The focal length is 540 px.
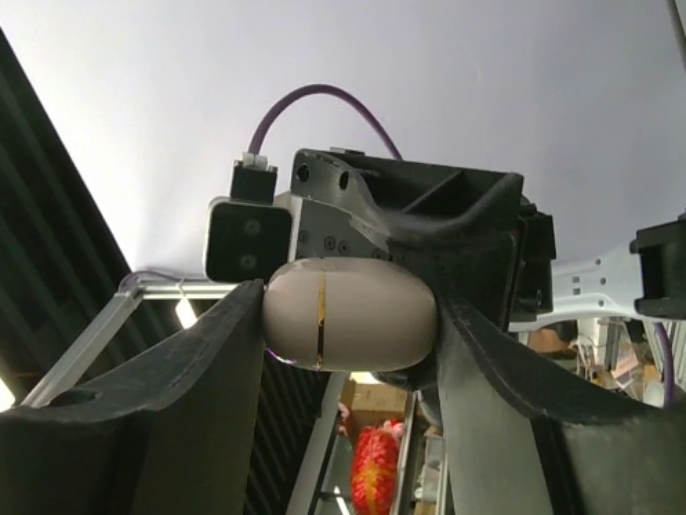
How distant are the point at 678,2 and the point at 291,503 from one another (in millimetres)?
4360

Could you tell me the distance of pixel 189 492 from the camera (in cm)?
8.1

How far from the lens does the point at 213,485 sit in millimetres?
94

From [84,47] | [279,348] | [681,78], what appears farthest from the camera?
[84,47]

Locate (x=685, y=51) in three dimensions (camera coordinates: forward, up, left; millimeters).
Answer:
(263, 105, -174)

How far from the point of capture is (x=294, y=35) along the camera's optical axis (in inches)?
25.66

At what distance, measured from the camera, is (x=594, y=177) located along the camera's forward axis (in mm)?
691

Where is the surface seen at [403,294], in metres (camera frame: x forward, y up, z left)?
(0.132, -0.009, -0.015)

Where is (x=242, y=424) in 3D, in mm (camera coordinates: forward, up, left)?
(117, -35, 21)

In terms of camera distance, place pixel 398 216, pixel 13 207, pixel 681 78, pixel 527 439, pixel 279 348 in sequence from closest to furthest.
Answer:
pixel 527 439, pixel 279 348, pixel 398 216, pixel 681 78, pixel 13 207

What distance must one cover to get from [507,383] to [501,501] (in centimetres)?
1.7

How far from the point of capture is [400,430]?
4215mm

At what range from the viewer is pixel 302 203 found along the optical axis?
0.26 m

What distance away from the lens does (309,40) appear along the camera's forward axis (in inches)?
25.67

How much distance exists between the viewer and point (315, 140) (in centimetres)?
73.9

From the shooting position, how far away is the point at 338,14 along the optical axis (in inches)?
24.66

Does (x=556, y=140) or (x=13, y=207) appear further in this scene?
(x=13, y=207)

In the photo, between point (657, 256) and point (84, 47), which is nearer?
point (657, 256)

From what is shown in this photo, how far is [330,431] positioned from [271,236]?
448.9 cm

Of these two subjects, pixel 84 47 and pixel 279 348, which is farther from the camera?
pixel 84 47

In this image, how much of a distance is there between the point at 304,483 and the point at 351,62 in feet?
13.75

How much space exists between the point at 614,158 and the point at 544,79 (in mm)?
143

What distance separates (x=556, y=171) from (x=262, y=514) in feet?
12.97
